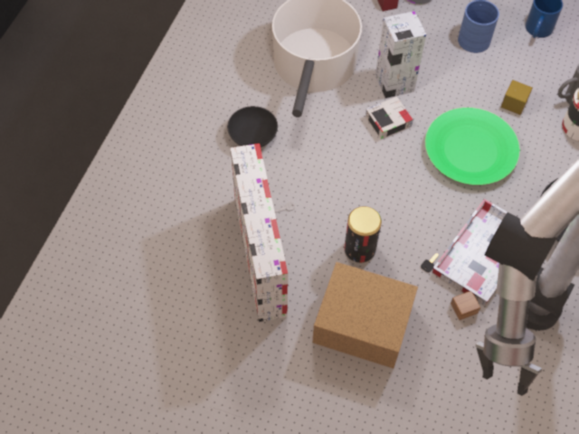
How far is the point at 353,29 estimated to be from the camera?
2.01 m

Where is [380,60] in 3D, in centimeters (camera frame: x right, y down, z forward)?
(20.4, -35.2, 195.1)

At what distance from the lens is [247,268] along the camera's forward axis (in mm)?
1765

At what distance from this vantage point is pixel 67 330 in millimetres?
1693

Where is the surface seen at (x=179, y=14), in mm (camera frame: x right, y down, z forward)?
(-267, -493, 2114)

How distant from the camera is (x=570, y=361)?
1.67 meters

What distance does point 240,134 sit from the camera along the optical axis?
1.93 meters

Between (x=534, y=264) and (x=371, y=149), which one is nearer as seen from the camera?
(x=534, y=264)

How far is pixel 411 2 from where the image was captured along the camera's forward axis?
6.992 feet

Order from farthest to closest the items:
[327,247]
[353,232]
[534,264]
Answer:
[327,247], [353,232], [534,264]

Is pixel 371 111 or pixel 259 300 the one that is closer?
pixel 259 300

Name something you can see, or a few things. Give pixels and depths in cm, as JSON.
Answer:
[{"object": "mug", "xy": [477, 33], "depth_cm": 200.2}, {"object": "cube", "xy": [517, 97], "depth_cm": 193.2}]

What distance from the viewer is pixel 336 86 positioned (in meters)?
2.00

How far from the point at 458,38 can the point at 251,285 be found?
0.81 metres

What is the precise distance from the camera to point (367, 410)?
1618mm

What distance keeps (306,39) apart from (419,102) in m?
0.32

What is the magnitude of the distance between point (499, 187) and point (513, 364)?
72.9cm

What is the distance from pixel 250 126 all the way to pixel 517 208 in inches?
23.94
